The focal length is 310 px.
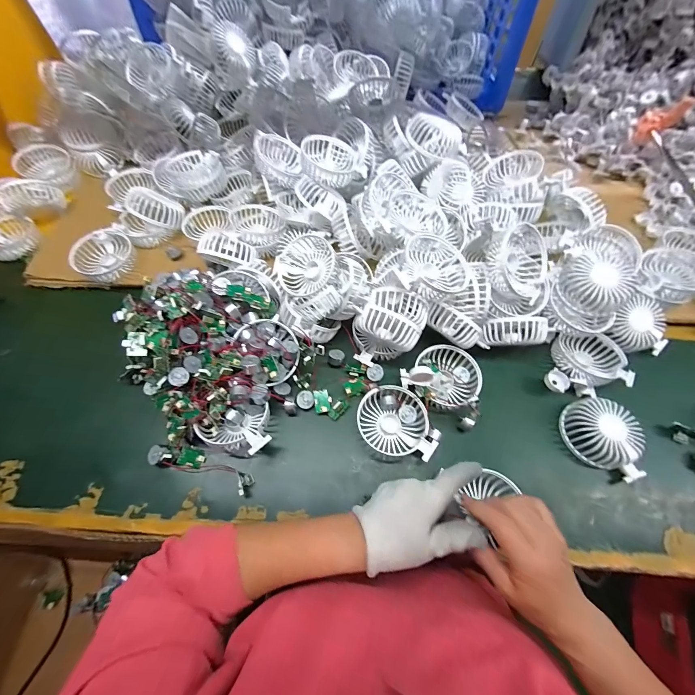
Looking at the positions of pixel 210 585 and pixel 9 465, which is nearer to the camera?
pixel 210 585

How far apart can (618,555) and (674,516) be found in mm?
95

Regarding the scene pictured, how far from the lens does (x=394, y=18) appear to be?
0.732 m

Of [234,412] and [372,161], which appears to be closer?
[234,412]

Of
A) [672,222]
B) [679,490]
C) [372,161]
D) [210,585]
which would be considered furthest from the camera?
[672,222]

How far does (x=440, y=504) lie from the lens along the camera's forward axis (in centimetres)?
27.9

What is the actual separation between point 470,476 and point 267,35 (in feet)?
2.976

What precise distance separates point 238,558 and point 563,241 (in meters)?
0.580

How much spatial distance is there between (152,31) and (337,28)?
426 millimetres

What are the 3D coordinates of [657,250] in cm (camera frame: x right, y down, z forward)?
(49.1, -15.4, 48.7)

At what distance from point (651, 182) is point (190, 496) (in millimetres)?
1004

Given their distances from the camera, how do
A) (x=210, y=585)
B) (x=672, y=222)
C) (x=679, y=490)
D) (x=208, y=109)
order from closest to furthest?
(x=210, y=585) < (x=679, y=490) < (x=672, y=222) < (x=208, y=109)

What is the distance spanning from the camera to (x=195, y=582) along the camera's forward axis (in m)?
0.251

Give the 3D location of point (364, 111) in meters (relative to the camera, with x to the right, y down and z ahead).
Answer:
(0.030, -0.413, 0.539)

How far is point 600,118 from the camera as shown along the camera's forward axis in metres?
0.686

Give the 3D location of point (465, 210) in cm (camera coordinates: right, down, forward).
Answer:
(19.0, -22.0, 49.4)

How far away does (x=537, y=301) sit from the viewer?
0.416 metres

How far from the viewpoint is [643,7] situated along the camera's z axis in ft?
2.110

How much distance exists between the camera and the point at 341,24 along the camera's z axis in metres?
0.676

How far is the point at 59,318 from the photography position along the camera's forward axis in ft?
1.543

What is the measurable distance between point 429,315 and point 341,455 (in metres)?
0.220

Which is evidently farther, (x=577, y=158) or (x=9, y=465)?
(x=577, y=158)

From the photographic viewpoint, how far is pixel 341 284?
39.9cm
